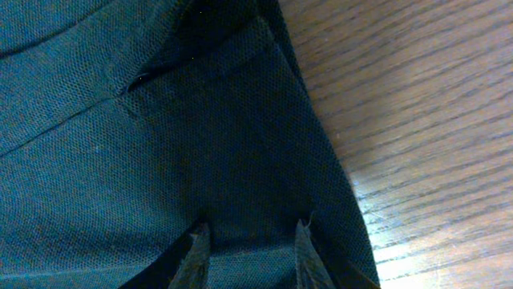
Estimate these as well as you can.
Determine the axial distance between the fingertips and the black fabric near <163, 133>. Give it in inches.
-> 0.3 inches.
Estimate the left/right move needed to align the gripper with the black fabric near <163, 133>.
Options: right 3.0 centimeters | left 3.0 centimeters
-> left 3.0 centimeters
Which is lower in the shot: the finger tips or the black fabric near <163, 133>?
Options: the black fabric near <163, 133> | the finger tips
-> the finger tips
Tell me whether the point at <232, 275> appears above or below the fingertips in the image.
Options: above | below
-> below
